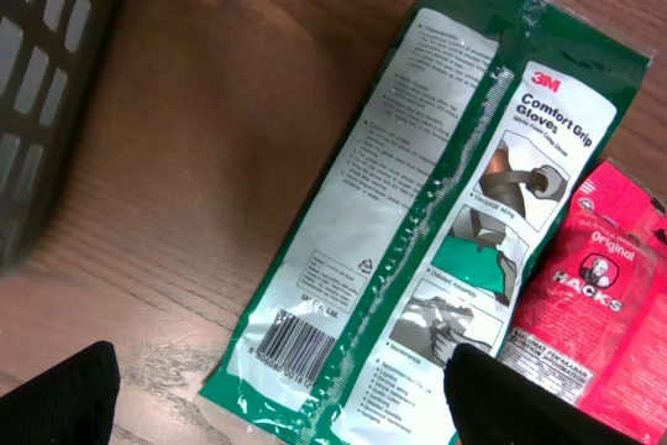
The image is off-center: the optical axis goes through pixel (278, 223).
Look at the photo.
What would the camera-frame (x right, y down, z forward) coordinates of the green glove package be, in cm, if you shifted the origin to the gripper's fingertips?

(13.0, -11.2, 13.1)

